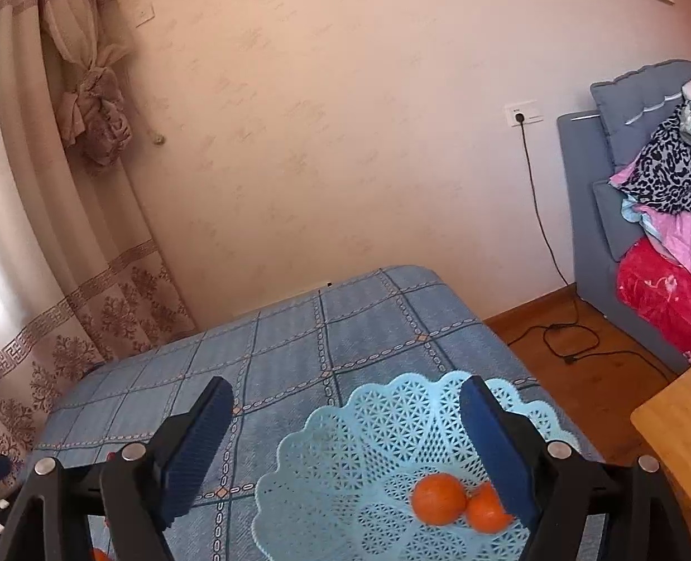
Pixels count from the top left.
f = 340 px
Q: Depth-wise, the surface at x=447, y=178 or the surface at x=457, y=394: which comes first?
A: The surface at x=457, y=394
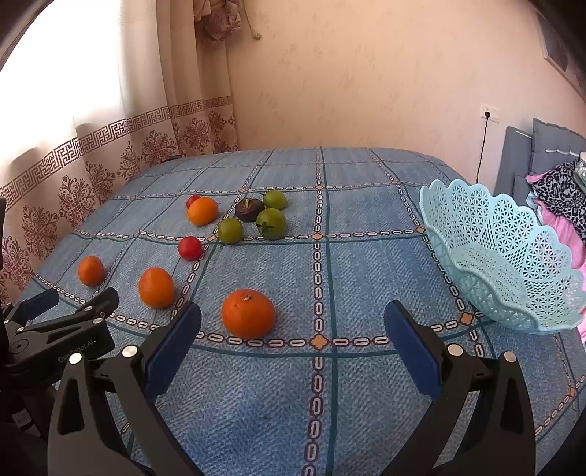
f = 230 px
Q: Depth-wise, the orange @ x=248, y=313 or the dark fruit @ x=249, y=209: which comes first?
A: The orange
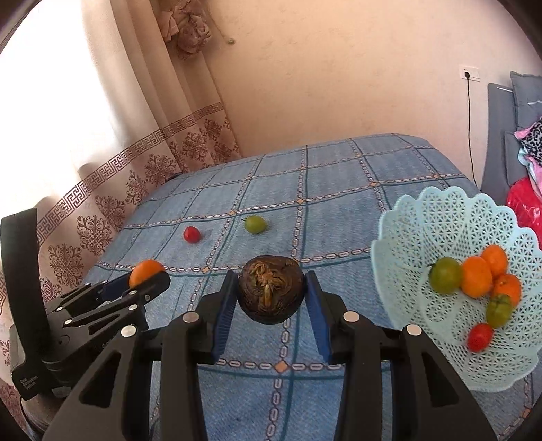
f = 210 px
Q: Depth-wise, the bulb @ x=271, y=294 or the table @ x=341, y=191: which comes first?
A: The bulb
